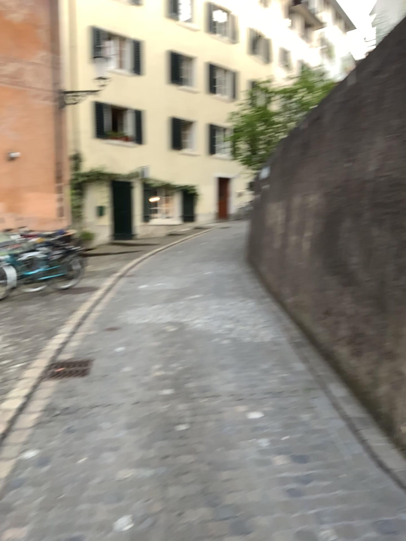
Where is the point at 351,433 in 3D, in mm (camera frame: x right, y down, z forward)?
(945, 1056, 2922)

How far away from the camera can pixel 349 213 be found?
12.3 feet

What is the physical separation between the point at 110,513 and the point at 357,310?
2.20m

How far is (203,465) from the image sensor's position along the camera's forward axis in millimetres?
2631

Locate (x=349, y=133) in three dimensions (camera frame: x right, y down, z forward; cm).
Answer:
(124, -116, 390)

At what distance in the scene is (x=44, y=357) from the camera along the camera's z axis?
15.0ft

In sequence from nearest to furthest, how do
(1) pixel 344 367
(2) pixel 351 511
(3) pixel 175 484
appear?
(2) pixel 351 511 → (3) pixel 175 484 → (1) pixel 344 367

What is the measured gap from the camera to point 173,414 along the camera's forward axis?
327 centimetres

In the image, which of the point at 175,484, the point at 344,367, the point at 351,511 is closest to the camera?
the point at 351,511

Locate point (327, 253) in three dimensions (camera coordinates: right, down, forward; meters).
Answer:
(1.15, -0.14, 4.23)

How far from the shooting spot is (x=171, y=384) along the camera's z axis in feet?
12.5

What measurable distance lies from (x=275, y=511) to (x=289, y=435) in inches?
29.6

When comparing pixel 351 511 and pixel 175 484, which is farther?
pixel 175 484

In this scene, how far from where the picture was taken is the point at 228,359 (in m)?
4.39

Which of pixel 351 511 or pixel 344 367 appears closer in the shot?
pixel 351 511

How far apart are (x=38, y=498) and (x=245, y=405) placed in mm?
1570

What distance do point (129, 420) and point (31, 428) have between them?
653mm

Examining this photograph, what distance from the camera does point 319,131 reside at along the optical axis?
4914 millimetres

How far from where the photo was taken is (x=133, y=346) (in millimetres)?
4832

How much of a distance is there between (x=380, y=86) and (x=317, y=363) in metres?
2.34

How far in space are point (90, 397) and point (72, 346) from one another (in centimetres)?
141

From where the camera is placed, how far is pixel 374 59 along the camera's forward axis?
3529mm
